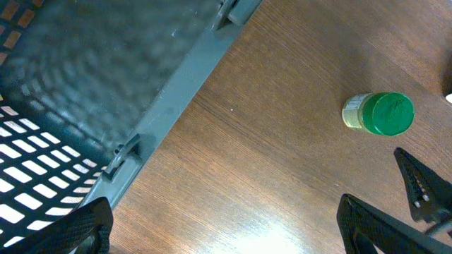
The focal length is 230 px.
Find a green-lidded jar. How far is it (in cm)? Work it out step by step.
Pixel: (378, 113)
Endpoints: (378, 93), (378, 134)
Size in the image = 134 − 93 = 41 px
Real size ≈ 6.2 cm
Distance from the camera = focal length × real size ÷ size in the image = 230 × 6.2 ÷ 41 = 34.8 cm
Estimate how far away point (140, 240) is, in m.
0.418
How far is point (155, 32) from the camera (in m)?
0.356
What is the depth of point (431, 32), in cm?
41.8
